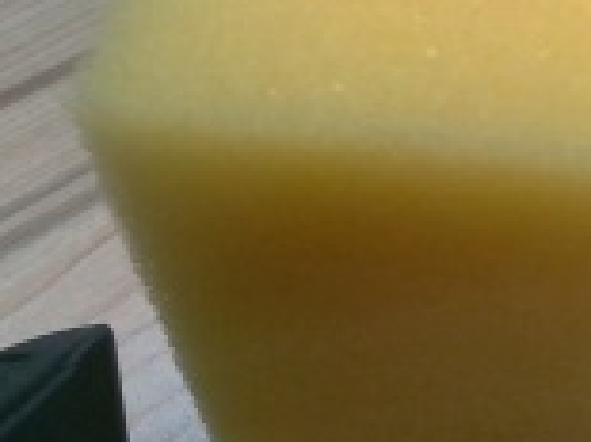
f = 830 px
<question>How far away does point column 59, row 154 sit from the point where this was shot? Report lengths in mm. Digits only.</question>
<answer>190</answer>
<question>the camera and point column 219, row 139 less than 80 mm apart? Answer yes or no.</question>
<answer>yes</answer>
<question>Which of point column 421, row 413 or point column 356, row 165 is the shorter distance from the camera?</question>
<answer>point column 356, row 165</answer>
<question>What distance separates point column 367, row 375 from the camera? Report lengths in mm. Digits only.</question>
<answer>64</answer>
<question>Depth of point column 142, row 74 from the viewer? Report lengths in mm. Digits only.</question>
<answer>48</answer>
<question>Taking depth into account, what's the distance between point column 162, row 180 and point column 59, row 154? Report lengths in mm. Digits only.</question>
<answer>148</answer>
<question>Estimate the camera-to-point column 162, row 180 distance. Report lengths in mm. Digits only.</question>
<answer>49</answer>
